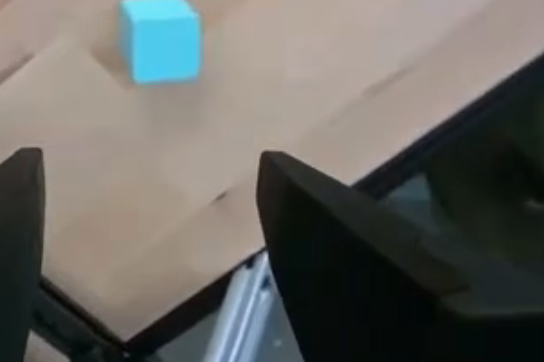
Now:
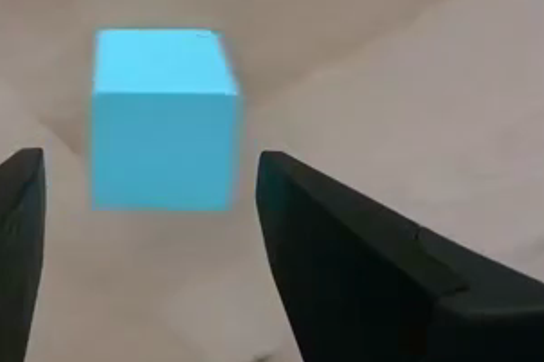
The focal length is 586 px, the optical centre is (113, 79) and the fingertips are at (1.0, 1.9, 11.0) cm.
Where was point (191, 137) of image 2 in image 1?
[181, 38]
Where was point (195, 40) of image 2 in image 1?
out of view
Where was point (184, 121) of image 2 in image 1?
[177, 30]
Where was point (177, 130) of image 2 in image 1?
[174, 35]
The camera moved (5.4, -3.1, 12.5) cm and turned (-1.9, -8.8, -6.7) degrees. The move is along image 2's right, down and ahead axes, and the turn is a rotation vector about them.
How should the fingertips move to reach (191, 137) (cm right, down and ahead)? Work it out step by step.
Match in image 1: (181, 38)
Lens distortion: small
With the camera's turn undone = (181, 38) rotated by (1.9, 8.8, 6.7) degrees = (280, 31)
Disparity in y = 31 − 137 = -106 px
Pixels from centre = 31 − 79 = -48 px
Depth = (focal length × move down − pixels from centre × move ahead) / disparity = (586 × (-3.1) − (-48) × 12.5) / (-106) = (-1816.6 − (-600)) / (-106) = -1216.6 / (-106) = 11.5 cm
Right of the camera = (x − centre x) × depth / focal length = (191 − 113) × 11.5 / 586 = 1.5 cm
Down from the camera = (y − centre y) × depth / focal length = (137 − 79) × 11.5 / 586 = 1.1 cm
Offset = (right, down, depth) − fingertips = (1.5, 1.1, 11.5) − (1.0, 1.9, 11.0) = (0.5, -0.8, 0.5) cm
Between the fingers? maybe
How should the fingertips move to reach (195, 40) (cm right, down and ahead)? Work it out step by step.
Match in image 1: out of view, so can't triangulate
Depth by eye ≈ 13.6 cm
Right of the camera = (x − centre x) × depth / focal length = (195 − 113) × 13.6 / 586 = 1.9 cm
Down from the camera = (y − centre y) × depth / focal length = (40 − 79) × 13.6 / 586 = -0.9 cm
Offset = (right, down, depth) − fingertips = (1.9, -0.9, 13.6) − (1.0, 1.9, 11.0) = (0.9, -2.8, 2.6) cm
Between the fingers? no
